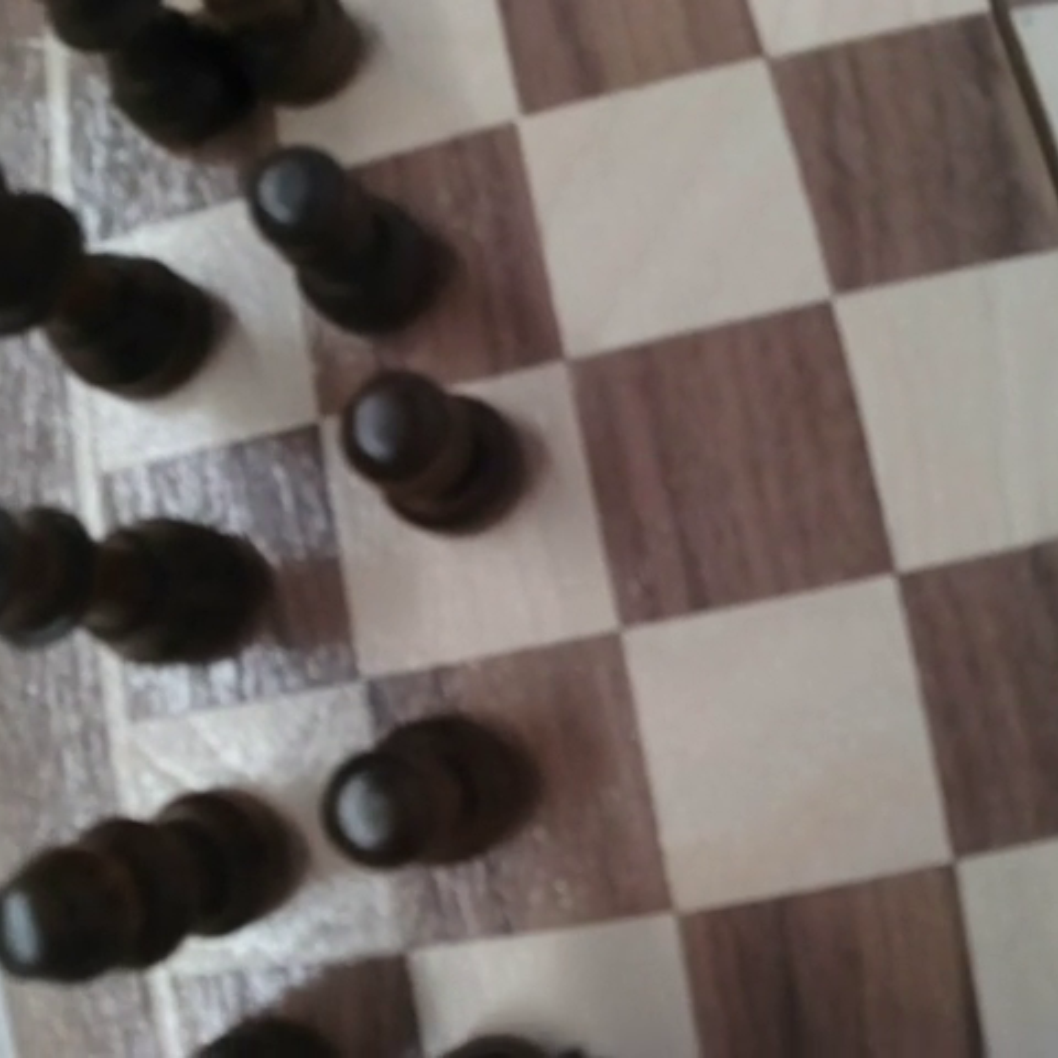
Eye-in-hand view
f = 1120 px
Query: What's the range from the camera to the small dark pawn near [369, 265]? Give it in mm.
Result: approximately 118mm
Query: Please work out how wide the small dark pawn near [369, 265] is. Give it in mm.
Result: approximately 13mm
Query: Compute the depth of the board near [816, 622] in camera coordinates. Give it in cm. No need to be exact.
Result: approximately 11cm
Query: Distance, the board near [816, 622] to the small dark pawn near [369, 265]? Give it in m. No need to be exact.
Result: approximately 0.06m
